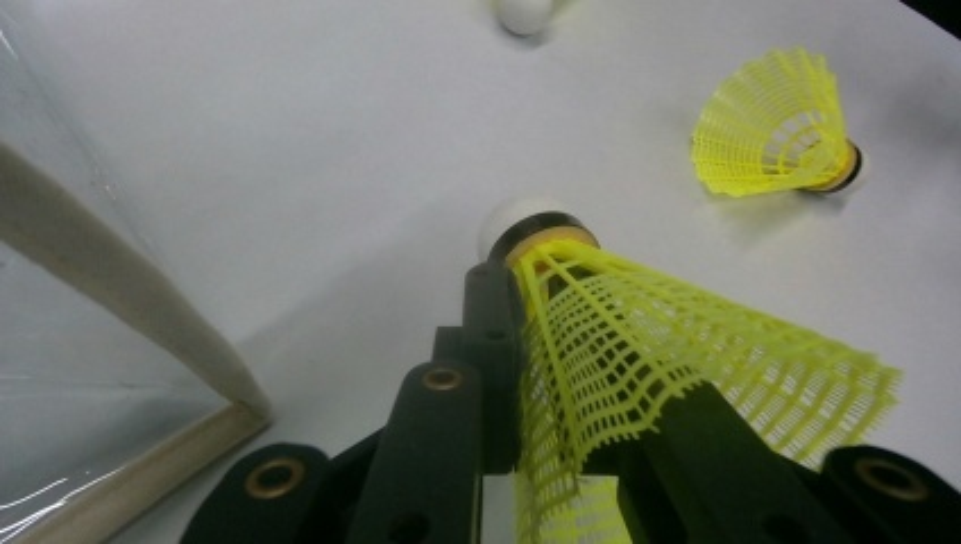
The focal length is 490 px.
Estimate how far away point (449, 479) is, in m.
0.06
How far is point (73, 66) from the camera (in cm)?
17.8
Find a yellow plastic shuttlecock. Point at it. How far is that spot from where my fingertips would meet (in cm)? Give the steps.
Where the fingertips would meet: pixel (525, 300), depth ≈ 11.2 cm
Yellow plastic shuttlecock: pixel (771, 146), depth ≈ 24.1 cm
Ahead = object depth - fingertip depth = 24.1 - 11.2 = 12.9 cm
Right of the fingertips ≈ 13.4 cm
Down from the fingertips ≈ -6.8 cm
Distance = √(ahead² + right² + down²) = √(12.9² + 13.4² + (-6.8)²) = 19.8 cm
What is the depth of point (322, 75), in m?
0.21
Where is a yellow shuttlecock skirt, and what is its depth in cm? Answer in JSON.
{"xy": [635, 334], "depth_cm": 7.8}
